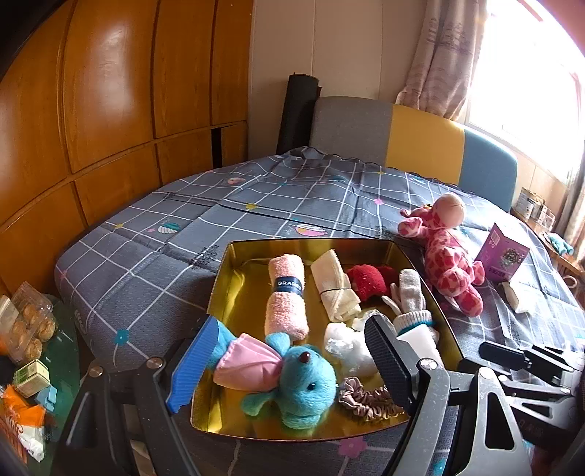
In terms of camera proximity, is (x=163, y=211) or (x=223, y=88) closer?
(x=163, y=211)

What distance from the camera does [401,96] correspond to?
85.9 centimetres

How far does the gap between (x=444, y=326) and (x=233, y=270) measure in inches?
12.51

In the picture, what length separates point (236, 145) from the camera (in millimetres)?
1226

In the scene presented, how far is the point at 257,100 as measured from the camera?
118.6 centimetres

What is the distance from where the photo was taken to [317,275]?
0.33 m

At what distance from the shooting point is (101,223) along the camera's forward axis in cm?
56.7

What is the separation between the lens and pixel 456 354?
0.602 ft

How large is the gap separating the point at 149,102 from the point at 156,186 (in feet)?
1.19

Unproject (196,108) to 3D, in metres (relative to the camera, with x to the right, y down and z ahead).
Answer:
(-0.449, -0.702, 0.837)

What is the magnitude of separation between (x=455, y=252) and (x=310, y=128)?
1009 millimetres

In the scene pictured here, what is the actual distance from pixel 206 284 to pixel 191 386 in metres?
0.28

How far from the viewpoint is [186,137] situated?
2.811ft

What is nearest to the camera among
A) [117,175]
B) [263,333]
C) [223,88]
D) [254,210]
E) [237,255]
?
[263,333]

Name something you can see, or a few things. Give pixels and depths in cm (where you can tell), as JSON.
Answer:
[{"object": "pink rolled towel", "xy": [286, 296], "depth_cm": 26.3}, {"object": "glass side table", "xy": [65, 351]}, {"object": "white mitten", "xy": [411, 293], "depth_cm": 25.8}, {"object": "gold tin tray", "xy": [234, 278], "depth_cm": 34.6}, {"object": "blue plush mouse", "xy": [299, 384], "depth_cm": 16.3}, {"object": "scrunchie", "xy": [365, 399], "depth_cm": 18.4}]

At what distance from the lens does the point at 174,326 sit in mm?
265

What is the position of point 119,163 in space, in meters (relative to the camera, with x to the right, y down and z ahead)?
(-0.612, -0.327, 0.578)

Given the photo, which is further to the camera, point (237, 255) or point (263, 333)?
point (237, 255)
